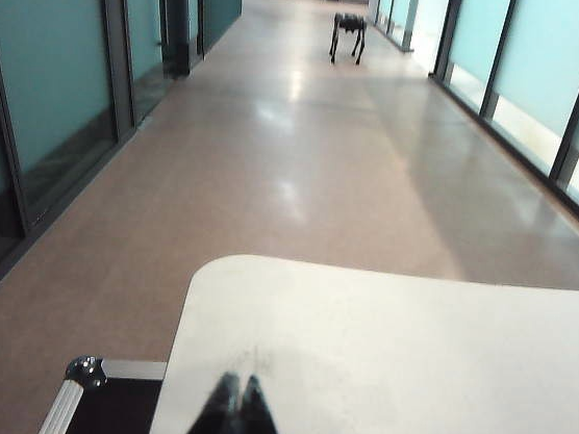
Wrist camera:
Give me the depth of pixel <235, 139>. Reply in plain English.
Pixel <235, 139> sits about 253 cm away.
Camera distance of pixel <335, 86>? Reply in plain English.
Estimated at 363 cm.
How far do you reckon pixel <270, 96> is from pixel <66, 141>? Reply in plain English.
Roughly 174 cm.
Range to pixel <66, 141>? Reply in plain English.
Somewhere near 178 cm.
Pixel <235, 139> is how far from pixel <168, 177>? Reply in plain English.
That's roughly 56 cm.
Estimate the camera's range to pixel <559, 169>. Reply in plain English.
Roughly 223 cm from the viewpoint.
